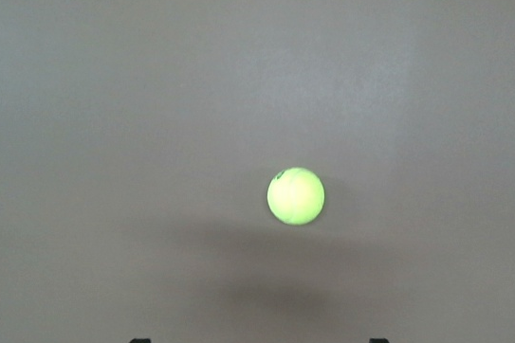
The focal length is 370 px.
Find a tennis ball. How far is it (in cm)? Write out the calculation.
Location: (295, 194)
Opposite edges: (295, 168), (295, 225)
Span in the image = 225 - 168 = 57 px
Physical span ~ 6.4 cm
Depth = focal length * physical span / span in the image = 370 * 6.4 / 57 = 41.5 cm
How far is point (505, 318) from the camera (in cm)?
46.2
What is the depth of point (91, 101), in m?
0.450
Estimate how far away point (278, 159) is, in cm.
44.9
